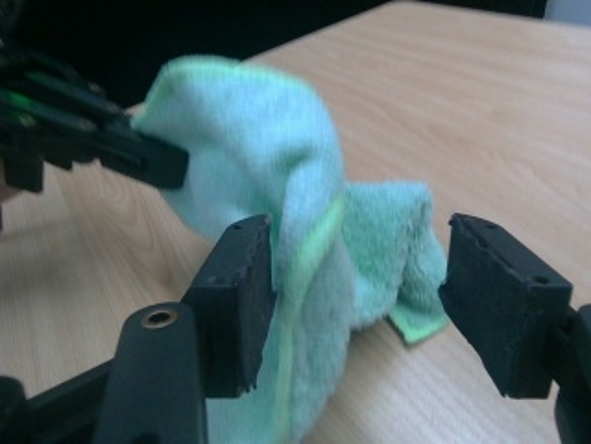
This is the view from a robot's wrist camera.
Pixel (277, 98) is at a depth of 6.0 inches.
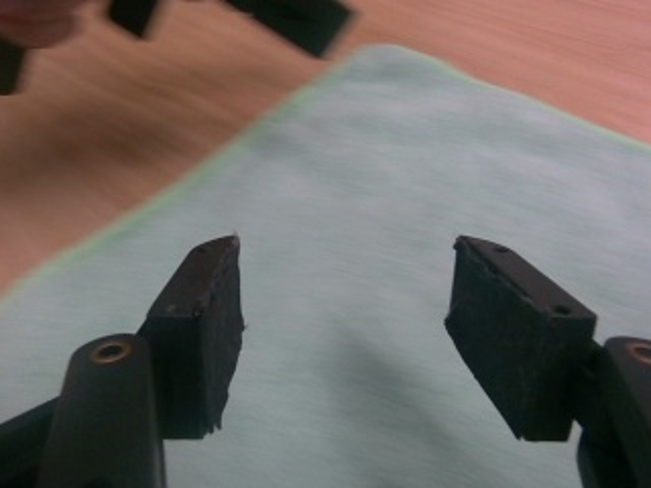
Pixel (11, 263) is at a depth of 6.8 inches.
